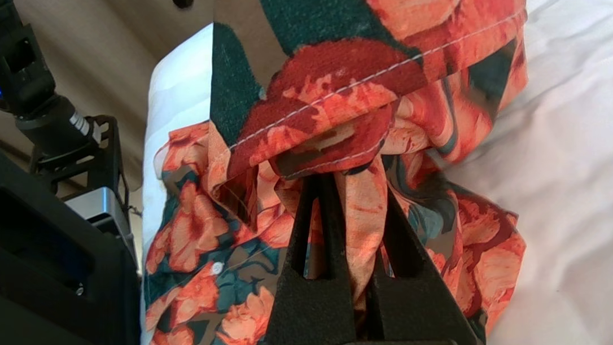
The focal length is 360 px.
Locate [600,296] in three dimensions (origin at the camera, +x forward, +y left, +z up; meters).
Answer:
(0.236, -0.198, -0.083)

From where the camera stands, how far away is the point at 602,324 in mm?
228

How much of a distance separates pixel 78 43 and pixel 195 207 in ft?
3.565

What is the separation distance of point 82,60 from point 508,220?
1389 millimetres

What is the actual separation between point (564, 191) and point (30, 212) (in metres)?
0.507

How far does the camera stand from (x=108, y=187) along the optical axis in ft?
1.986

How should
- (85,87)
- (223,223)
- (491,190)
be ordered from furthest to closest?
(85,87) → (223,223) → (491,190)

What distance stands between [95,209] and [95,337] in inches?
8.90

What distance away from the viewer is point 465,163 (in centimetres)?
33.2

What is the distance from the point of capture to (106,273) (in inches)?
18.37

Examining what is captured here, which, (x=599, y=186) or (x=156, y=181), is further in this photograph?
(x=156, y=181)

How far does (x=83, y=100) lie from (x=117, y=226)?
3.324 ft

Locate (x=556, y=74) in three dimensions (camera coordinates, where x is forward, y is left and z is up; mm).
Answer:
(336, -235, 92)

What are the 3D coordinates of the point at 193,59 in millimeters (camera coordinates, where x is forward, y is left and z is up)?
(694, 214, 215)

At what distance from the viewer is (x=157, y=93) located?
2.368 feet

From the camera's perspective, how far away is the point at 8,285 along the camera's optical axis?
0.305 m

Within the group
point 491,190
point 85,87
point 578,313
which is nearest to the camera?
point 578,313

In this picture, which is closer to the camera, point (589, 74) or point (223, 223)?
point (589, 74)

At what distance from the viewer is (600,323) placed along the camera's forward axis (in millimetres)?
228

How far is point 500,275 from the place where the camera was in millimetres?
266

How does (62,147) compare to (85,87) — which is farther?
(85,87)

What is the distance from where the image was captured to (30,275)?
33.5 centimetres

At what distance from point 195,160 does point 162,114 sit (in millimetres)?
245
